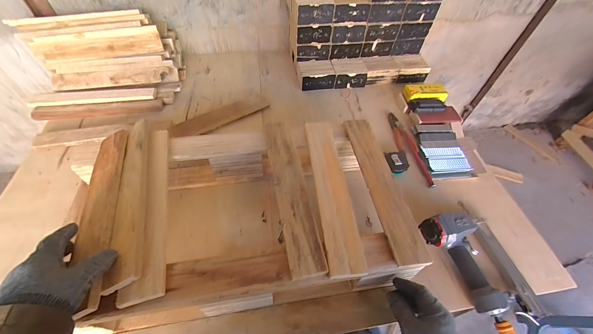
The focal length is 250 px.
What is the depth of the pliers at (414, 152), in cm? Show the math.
Edge pixels: (387, 114), (435, 186)
Real span across the view ~ 25.1 cm
Apparent span = sqrt((435 - 387)**2 + (186 - 114)**2) = 87 px
Distance = focal length * real span / apparent span = 250 * 25.1 / 87 = 72.1 cm
